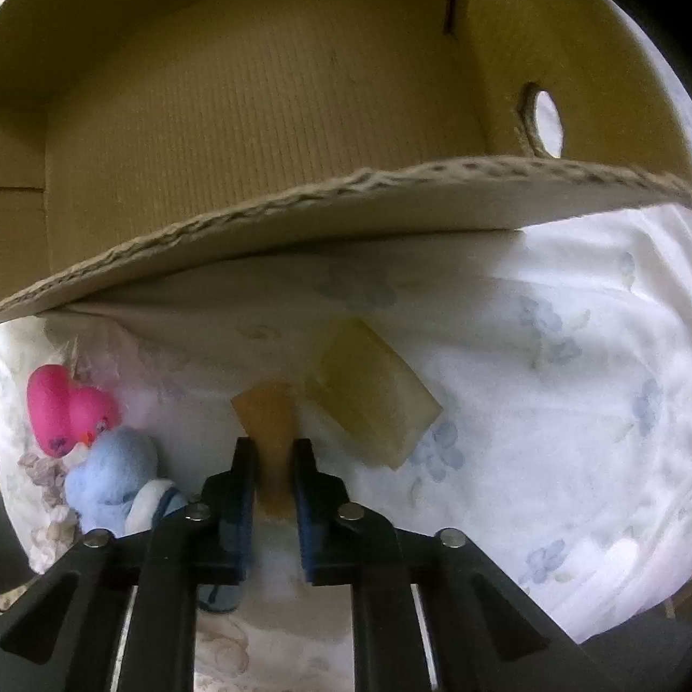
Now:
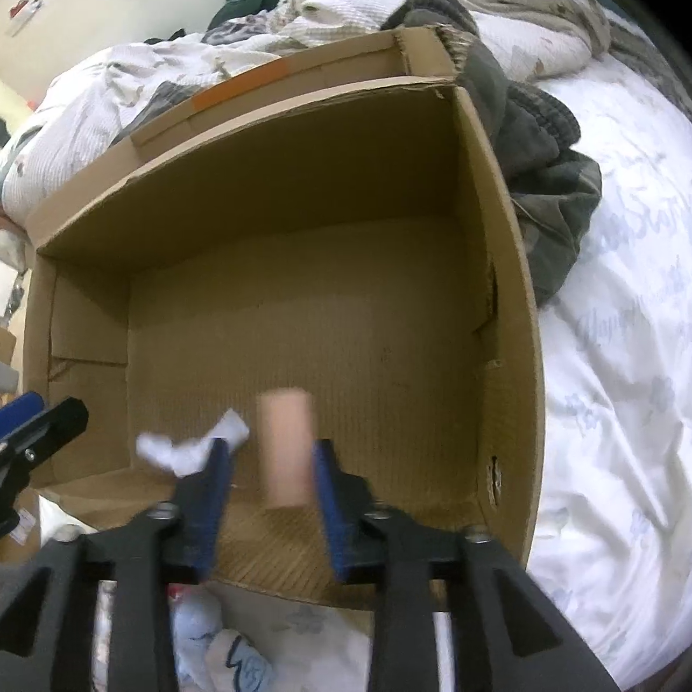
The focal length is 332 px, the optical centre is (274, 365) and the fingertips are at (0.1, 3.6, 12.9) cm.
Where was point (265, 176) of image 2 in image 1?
out of view
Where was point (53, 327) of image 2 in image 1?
out of view
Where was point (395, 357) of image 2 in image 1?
[346, 55]
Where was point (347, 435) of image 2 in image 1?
[301, 149]
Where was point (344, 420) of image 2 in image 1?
[293, 133]
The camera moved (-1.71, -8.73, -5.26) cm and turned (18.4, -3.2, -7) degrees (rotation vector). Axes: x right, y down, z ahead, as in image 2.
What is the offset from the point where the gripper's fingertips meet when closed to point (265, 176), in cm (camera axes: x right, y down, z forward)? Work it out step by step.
Match in image 1: out of view, so can't triangulate
Estimated depth ~ 14.6 cm
Right of the camera ~ -0.5 cm
Down from the camera ~ -9.4 cm
From the fingertips = (right, down, depth) - fingertips = (-0.5, -9.4, 14.6) - (0.1, 3.6, 12.9) = (-0.6, -13.0, 1.7) cm
Would closing now pinch that exact spot? no
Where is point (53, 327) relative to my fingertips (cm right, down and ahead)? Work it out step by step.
Match in image 1: out of view, so can't triangulate
Estimated depth ~ 21.1 cm
Right of the camera ~ -16.9 cm
Down from the camera ~ -2.9 cm
From the fingertips = (right, down, depth) - fingertips = (-16.9, -2.9, 21.1) - (0.1, 3.6, 12.9) = (-17.0, -6.5, 8.2) cm
Would closing now pinch that exact spot? no
